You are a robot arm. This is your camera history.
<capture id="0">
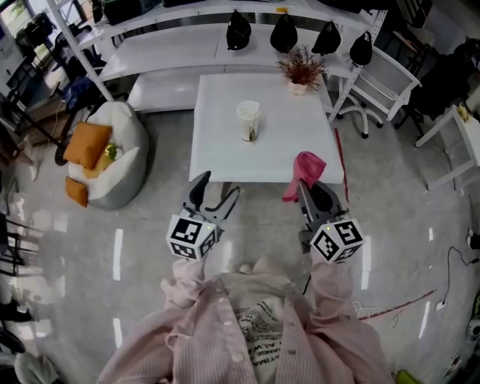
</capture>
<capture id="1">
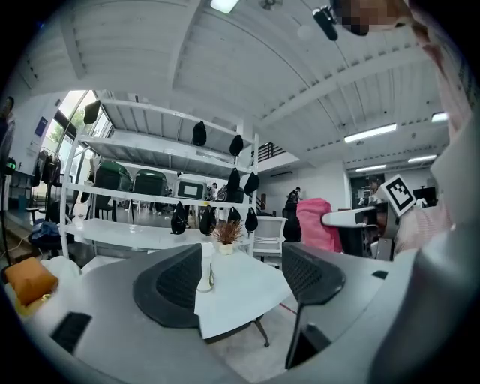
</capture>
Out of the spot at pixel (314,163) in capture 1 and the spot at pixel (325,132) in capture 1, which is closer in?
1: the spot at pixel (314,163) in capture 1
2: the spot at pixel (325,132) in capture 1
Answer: 2
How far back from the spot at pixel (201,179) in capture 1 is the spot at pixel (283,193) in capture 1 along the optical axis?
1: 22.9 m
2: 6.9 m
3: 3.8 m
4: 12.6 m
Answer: 3
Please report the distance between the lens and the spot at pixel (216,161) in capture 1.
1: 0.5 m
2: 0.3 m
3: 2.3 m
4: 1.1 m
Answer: 4
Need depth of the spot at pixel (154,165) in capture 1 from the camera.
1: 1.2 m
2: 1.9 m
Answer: 1
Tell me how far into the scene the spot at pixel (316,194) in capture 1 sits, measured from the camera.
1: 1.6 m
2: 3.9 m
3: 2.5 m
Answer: 2
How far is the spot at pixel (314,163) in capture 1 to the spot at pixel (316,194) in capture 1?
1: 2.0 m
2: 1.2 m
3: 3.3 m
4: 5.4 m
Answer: 2
